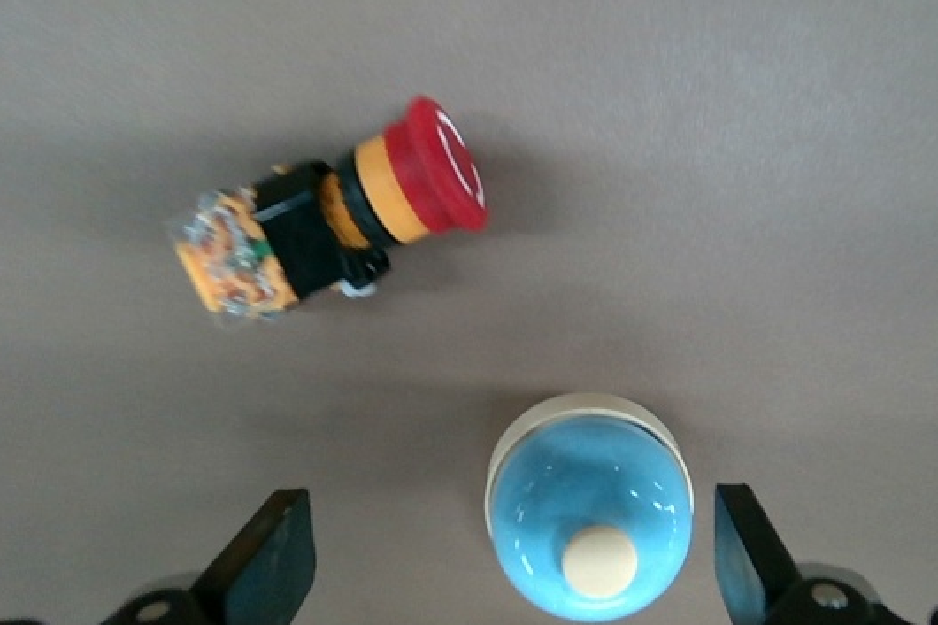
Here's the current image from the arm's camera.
Would a 10 cm slot accommodate the blue bell at (x=590, y=505) widthwise?
(a) No
(b) Yes
b

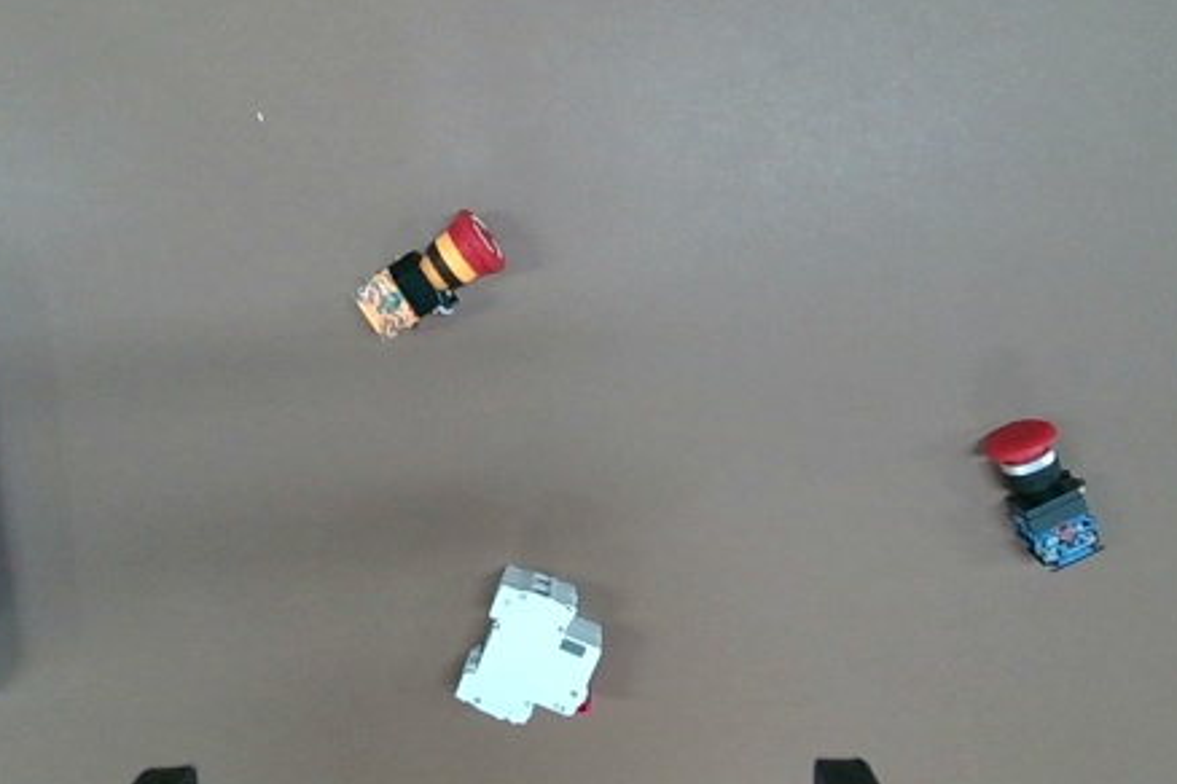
Would a 3 cm slot accommodate the white breaker at (x=533, y=648) widthwise?
(a) No
(b) Yes
a

